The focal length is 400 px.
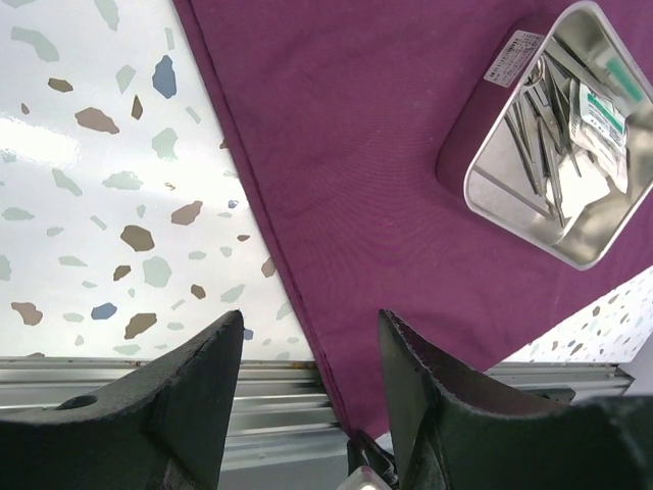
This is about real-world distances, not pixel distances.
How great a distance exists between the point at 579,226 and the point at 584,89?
0.504ft

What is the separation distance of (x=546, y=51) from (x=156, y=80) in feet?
0.97

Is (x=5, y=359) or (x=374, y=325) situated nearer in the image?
(x=5, y=359)

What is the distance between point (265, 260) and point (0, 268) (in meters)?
0.16

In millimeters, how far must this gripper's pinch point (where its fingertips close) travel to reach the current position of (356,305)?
208

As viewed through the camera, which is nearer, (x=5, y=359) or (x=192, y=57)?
(x=192, y=57)

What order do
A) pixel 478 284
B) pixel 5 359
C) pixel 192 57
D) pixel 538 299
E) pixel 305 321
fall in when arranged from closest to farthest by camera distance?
pixel 192 57
pixel 5 359
pixel 305 321
pixel 478 284
pixel 538 299

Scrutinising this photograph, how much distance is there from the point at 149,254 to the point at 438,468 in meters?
0.24

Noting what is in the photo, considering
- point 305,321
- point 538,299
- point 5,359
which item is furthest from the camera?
point 538,299

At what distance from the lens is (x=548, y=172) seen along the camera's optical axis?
37.8 cm

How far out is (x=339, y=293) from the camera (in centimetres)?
33.8

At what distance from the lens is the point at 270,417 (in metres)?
0.37

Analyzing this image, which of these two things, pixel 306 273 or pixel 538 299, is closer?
pixel 306 273

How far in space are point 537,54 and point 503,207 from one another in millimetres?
152

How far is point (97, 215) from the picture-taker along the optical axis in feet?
0.77

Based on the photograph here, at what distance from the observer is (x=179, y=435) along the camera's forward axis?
0.08 m

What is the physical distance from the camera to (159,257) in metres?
0.26

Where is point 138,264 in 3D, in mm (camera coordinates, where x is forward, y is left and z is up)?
(259, 128, -11)

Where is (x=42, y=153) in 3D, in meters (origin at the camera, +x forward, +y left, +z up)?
(0.211, 0.156, 0.051)

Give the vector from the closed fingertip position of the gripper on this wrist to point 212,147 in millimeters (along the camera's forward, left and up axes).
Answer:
(98, 67, 87)

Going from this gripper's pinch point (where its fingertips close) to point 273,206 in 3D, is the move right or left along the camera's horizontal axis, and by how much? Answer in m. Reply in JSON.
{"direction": "left", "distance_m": 0.033}

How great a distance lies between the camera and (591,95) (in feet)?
1.14

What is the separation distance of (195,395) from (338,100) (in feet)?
0.72

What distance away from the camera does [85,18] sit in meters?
0.19

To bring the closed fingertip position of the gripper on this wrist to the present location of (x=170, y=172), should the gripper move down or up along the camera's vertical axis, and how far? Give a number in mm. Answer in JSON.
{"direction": "up", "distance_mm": 71}

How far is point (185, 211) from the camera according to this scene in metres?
0.26

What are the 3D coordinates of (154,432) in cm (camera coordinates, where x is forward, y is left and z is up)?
(7.0, 3.2, -3.3)
